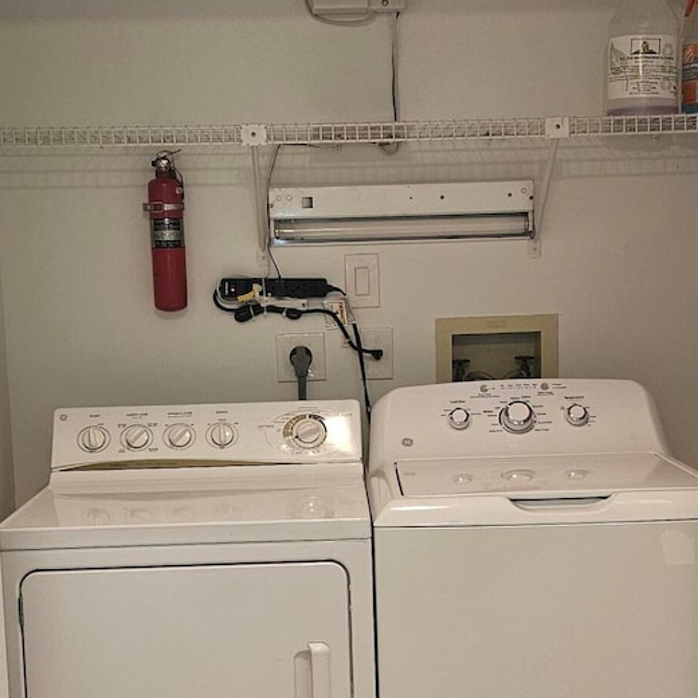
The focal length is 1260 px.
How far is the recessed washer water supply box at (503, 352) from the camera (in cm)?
291.4
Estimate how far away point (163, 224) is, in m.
2.750
